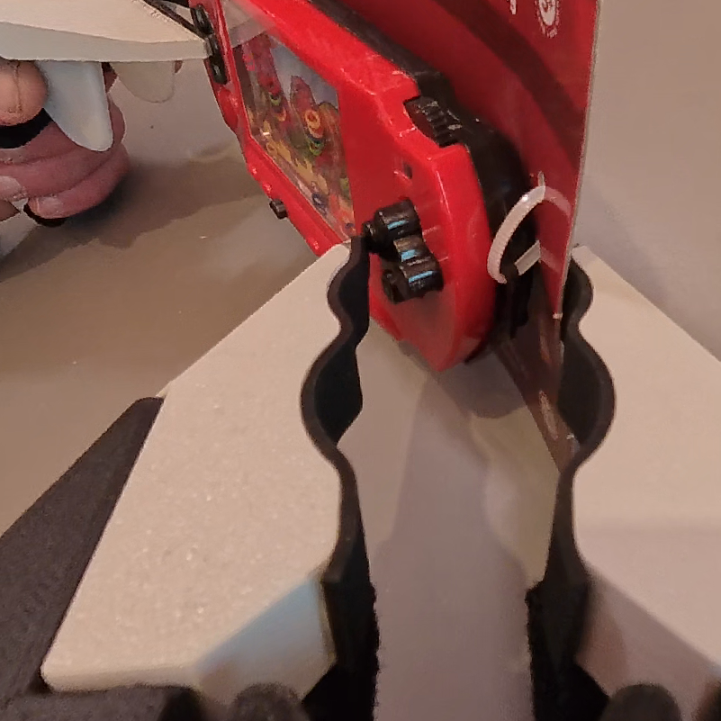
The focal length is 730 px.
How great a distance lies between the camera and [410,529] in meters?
0.190

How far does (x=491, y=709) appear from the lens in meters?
0.159

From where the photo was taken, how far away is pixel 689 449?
0.266 feet

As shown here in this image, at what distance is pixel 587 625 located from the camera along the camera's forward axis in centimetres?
7.2

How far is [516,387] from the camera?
0.627 feet

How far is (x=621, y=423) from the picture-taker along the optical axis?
0.086m

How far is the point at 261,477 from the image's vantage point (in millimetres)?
84

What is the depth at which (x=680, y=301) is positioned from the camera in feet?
0.577
